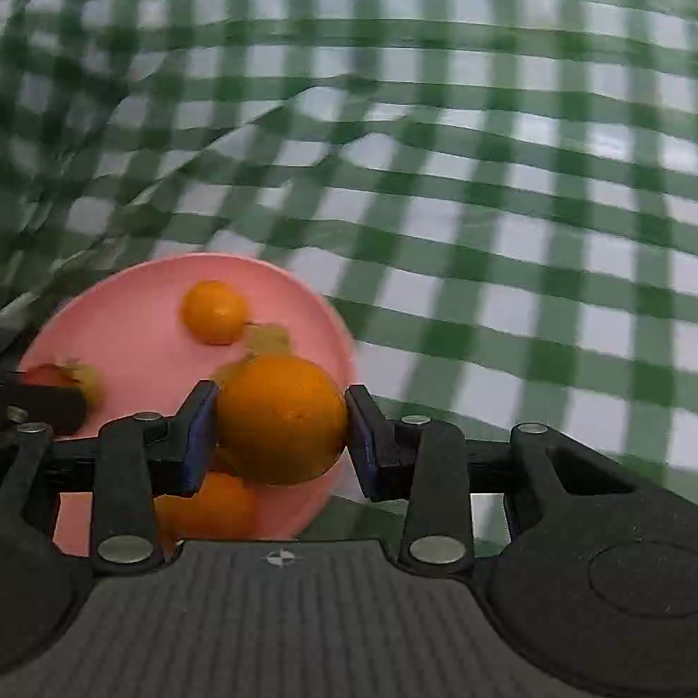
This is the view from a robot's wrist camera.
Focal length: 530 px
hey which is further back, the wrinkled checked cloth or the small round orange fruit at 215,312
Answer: The wrinkled checked cloth is the farther one.
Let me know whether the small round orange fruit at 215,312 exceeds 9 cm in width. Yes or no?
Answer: no
